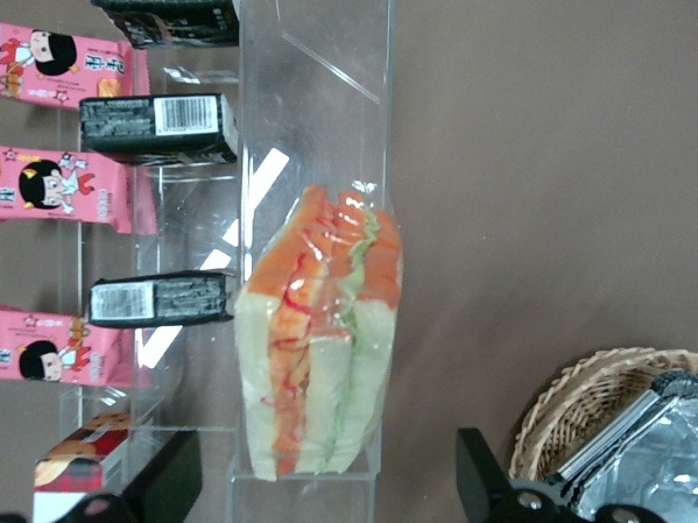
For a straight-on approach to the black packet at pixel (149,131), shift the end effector 10 centimeters to the left and 12 centimeters up.
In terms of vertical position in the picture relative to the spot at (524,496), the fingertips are further up.
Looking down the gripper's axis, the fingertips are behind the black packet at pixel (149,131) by 9 centimeters.
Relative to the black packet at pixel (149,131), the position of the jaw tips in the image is lower.
